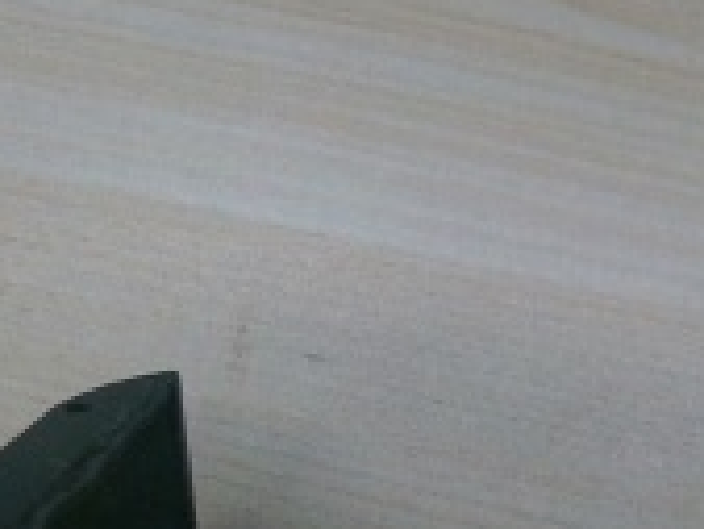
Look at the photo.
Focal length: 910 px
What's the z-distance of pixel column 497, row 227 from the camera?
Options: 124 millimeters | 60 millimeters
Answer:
124 millimeters
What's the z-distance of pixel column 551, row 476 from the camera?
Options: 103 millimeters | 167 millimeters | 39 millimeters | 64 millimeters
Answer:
103 millimeters
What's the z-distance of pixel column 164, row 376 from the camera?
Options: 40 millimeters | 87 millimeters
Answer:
87 millimeters
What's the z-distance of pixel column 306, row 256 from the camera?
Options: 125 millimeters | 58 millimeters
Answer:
125 millimeters
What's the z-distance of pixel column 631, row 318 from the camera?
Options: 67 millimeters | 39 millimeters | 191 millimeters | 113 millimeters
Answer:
113 millimeters
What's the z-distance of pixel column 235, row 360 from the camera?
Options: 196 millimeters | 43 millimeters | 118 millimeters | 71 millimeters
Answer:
118 millimeters
